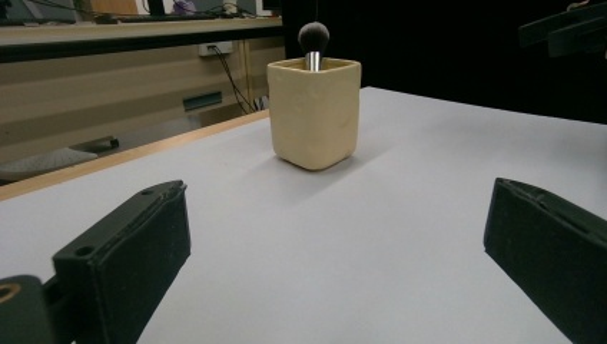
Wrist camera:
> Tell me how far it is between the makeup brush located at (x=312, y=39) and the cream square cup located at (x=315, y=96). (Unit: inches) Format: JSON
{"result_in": 3.8}
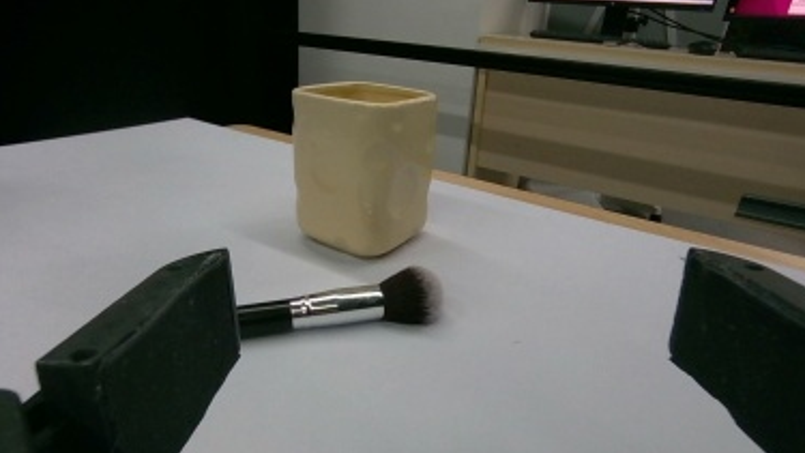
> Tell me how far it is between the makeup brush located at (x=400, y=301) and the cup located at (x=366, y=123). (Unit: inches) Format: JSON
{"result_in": 4.4}
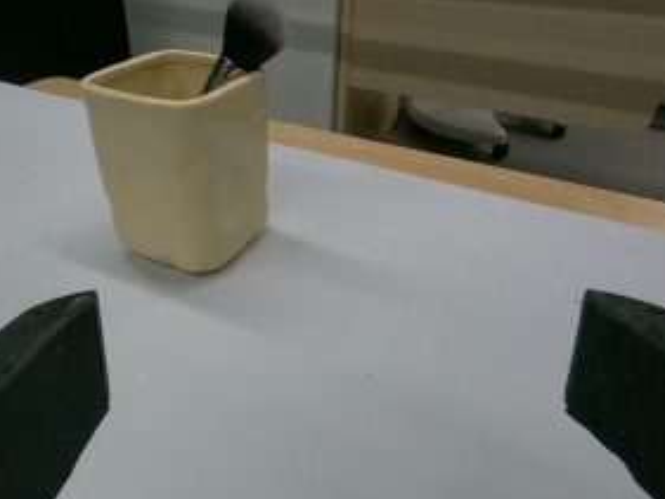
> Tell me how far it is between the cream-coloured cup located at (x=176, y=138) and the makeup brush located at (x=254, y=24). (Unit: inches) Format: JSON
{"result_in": 2.9}
